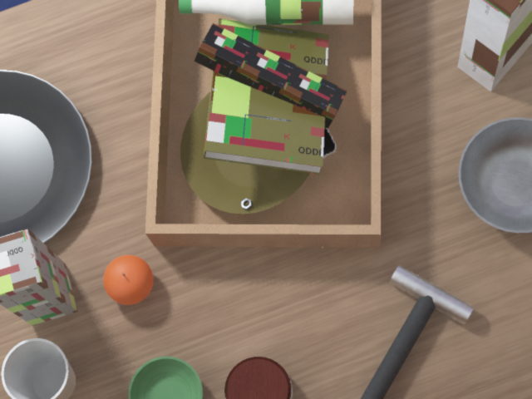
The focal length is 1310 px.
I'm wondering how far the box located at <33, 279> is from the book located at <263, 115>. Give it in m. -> 0.36
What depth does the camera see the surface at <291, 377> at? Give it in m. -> 1.68
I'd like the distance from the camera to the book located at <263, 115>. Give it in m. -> 1.67
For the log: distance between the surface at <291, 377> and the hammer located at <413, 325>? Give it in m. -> 0.17
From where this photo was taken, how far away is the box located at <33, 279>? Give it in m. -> 1.54
